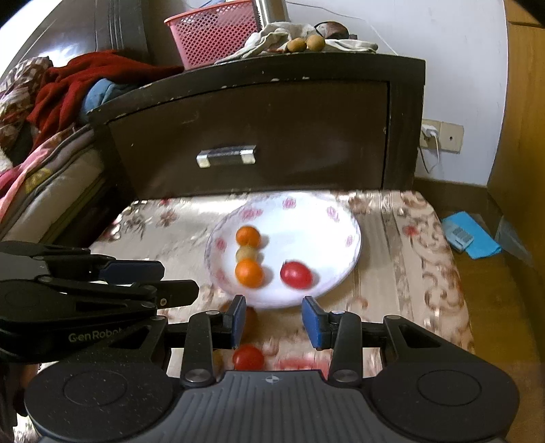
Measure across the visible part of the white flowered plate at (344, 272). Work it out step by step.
Actual size ≈ 17.9 cm
Opposite edges: (204, 255), (361, 245)
Size in pixels = √((361 − 204)² + (255 − 245)²) = 157 px
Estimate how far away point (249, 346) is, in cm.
21.9
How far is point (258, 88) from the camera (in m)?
0.284
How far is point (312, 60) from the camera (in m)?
0.243
